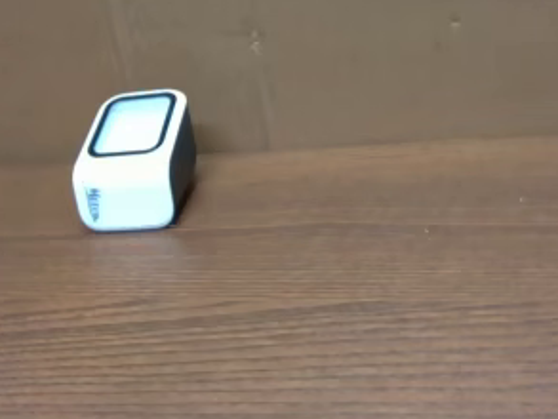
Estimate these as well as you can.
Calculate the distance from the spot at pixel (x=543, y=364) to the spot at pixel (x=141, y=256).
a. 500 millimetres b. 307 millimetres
b
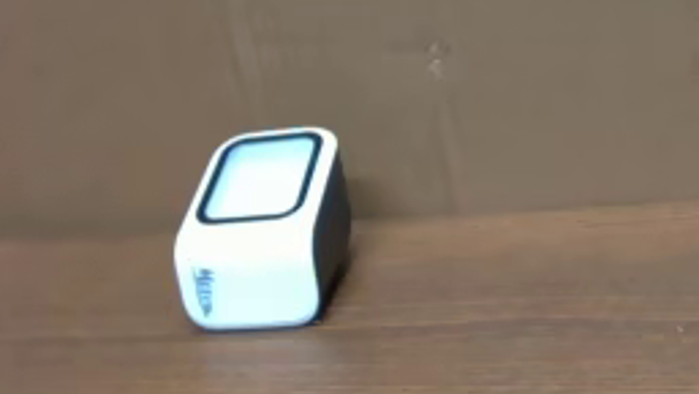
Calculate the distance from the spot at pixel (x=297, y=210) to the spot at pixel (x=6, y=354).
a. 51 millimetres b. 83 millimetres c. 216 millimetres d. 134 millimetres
c
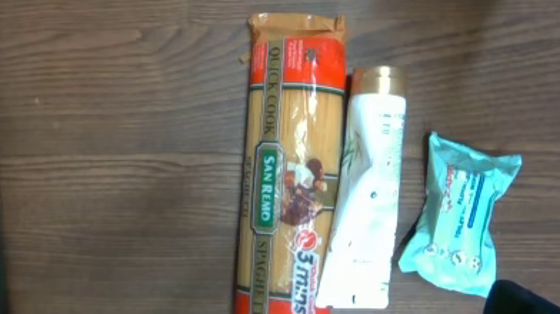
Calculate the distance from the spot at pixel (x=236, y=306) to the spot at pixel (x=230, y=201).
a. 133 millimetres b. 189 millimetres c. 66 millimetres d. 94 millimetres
d
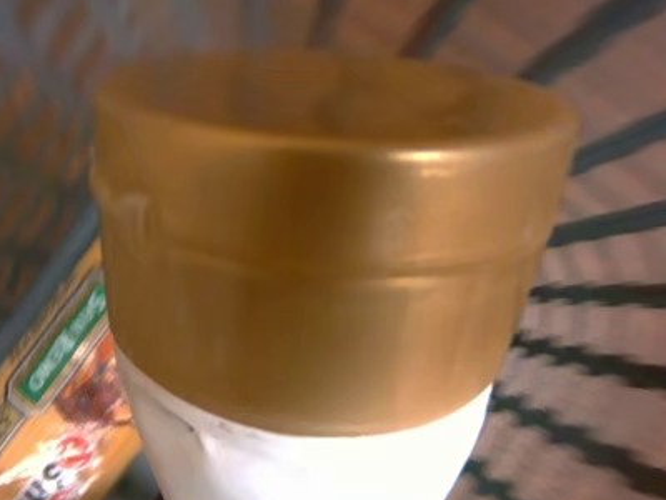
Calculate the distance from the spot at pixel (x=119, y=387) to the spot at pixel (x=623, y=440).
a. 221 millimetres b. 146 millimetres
a
